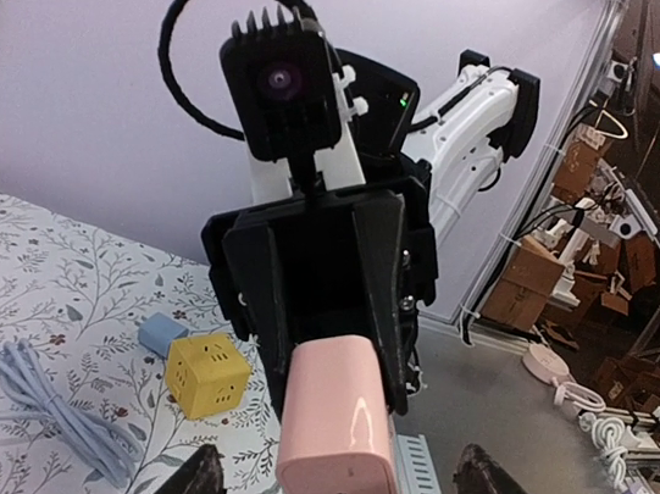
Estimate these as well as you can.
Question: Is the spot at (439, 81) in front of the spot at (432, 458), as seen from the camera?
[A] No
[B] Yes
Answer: [A]

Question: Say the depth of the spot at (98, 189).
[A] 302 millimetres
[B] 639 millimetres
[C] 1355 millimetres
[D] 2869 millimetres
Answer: [B]

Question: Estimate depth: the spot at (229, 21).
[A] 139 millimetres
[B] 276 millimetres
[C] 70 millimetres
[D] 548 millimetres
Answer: [D]

